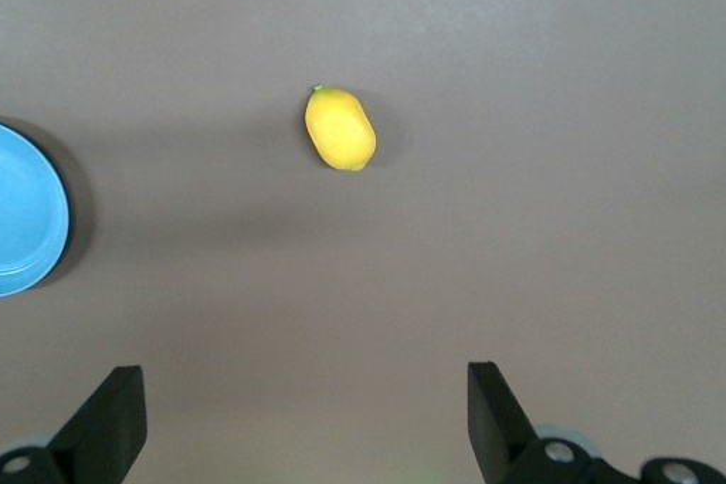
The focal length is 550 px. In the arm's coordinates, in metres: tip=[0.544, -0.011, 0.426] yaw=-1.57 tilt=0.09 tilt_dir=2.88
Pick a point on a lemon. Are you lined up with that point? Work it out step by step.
Lemon: pixel (342, 132)
Spot straight below the gripper: (337, 152)
Error right in the image ~ 0.004 m
Error up in the image ~ 0.020 m
Image right, in the arm's axes = (cos(yaw), sin(yaw)) = (cos(-1.57), sin(-1.57)) = (0.001, -1.000)
Image up, in the arm's axes = (-sin(yaw), cos(yaw)) = (1.000, 0.001)
Move = error right * image right + error up * image up = 0.004 * (0.001, -1.000) + 0.020 * (1.000, 0.001) = (0.020, -0.004) m
Target = tip + move = (0.544, -0.011) + (0.020, -0.004) = (0.564, -0.015) m
Length of the move = sqrt(0.020**2 + (-0.004)**2) = 0.02040 m
Lined up (within 0.02 m)? 0.02040 >= 0.02, so no
